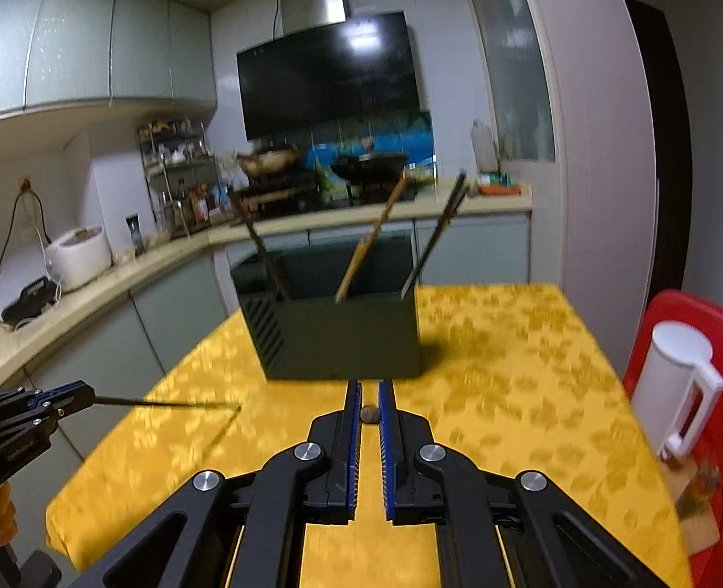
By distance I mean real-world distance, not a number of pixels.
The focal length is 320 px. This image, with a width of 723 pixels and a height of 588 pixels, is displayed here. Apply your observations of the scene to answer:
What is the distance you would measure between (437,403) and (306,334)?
168 millimetres

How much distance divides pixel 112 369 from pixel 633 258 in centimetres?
148.4

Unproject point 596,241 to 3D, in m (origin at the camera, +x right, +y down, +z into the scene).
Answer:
(0.597, -0.142, 0.658)

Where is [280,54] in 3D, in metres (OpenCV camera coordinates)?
(-0.392, -1.155, 1.205)

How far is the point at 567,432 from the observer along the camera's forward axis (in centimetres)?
24.9

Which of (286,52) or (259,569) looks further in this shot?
(286,52)

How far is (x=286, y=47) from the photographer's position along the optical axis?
46.64 inches

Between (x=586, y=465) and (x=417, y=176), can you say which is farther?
(x=417, y=176)

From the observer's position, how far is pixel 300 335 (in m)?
0.375

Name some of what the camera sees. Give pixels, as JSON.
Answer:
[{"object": "white jug", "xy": [678, 382]}, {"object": "light chopstick", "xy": [369, 412]}]

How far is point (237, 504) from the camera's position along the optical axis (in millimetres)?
60

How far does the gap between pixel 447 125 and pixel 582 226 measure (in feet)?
3.077

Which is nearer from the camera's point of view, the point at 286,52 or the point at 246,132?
the point at 286,52

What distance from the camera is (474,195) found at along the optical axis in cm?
103.8

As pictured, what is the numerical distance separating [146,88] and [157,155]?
0.342 m

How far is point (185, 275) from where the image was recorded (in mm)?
1063

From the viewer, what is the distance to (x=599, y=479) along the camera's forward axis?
189 millimetres

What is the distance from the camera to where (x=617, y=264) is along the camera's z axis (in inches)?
26.05
